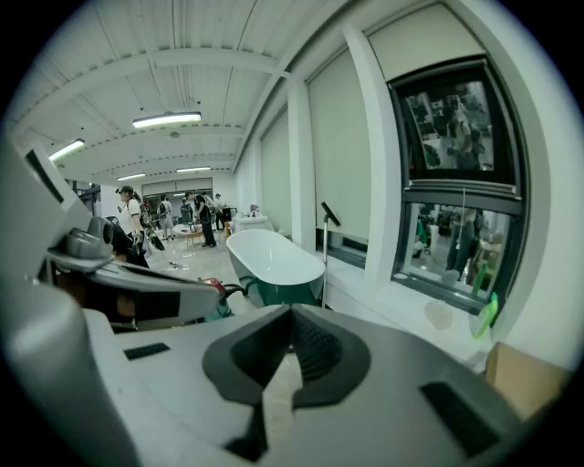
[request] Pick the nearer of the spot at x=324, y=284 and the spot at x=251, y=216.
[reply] the spot at x=324, y=284
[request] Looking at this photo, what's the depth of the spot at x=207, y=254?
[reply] 2.85m
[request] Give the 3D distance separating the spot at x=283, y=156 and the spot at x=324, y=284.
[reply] 1.80m
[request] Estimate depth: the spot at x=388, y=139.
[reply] 0.58m
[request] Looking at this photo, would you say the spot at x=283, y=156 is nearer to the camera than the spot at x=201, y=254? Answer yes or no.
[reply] yes
